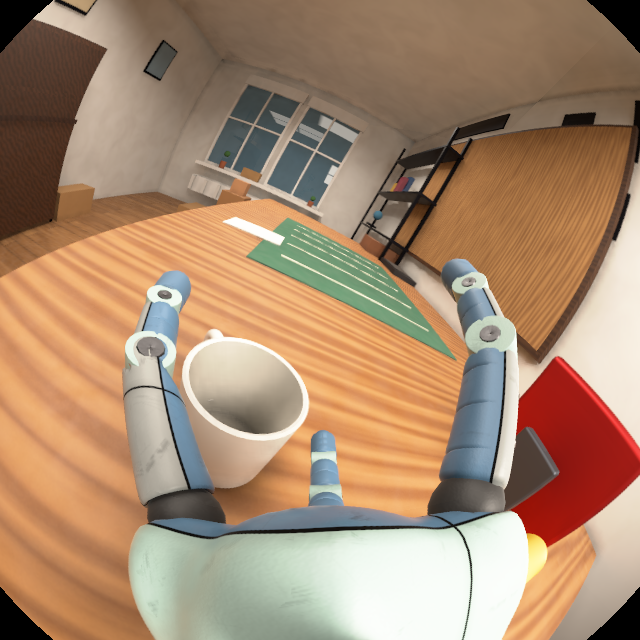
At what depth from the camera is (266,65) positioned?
238.1 centimetres

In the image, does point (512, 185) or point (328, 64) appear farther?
point (328, 64)

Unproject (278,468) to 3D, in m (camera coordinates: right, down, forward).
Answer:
(-0.039, 0.138, 0.204)

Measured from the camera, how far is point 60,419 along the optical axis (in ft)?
0.37

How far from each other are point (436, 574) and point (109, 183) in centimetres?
393.5

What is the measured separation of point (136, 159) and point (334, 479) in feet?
13.76

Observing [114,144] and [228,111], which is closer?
[114,144]

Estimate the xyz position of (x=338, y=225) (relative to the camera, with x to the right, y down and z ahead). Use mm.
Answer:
(304, -1551, 3916)

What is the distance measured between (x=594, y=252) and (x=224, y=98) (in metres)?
4.80

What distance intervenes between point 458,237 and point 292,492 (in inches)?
68.55

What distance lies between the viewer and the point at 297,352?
38.0 cm

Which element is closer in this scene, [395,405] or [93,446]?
[93,446]

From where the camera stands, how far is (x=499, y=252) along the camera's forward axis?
1063 mm

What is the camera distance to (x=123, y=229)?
403 millimetres

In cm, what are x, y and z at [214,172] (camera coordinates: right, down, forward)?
(-173.3, -242.3, 337.9)

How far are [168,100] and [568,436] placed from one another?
4.59 meters

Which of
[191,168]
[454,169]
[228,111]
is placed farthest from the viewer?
[191,168]

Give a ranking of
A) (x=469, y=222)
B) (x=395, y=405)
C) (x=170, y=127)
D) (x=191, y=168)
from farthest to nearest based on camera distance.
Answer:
(x=191, y=168) → (x=170, y=127) → (x=469, y=222) → (x=395, y=405)

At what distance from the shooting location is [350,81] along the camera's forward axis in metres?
2.21

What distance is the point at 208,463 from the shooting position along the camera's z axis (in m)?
0.13

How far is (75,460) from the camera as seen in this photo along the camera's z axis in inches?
3.99

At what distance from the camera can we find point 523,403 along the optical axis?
1.103ft

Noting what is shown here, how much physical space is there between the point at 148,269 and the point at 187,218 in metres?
0.39
